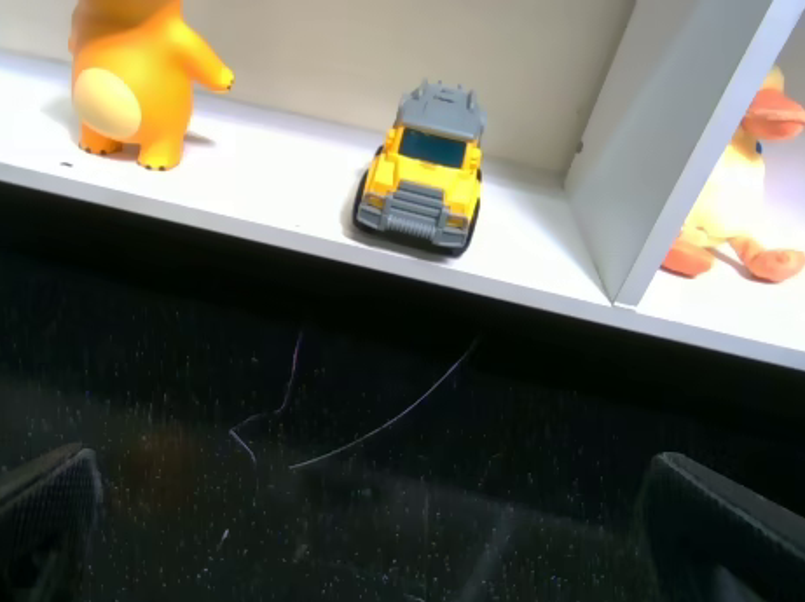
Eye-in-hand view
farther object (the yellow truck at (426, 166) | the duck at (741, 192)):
the duck
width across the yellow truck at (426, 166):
54mm
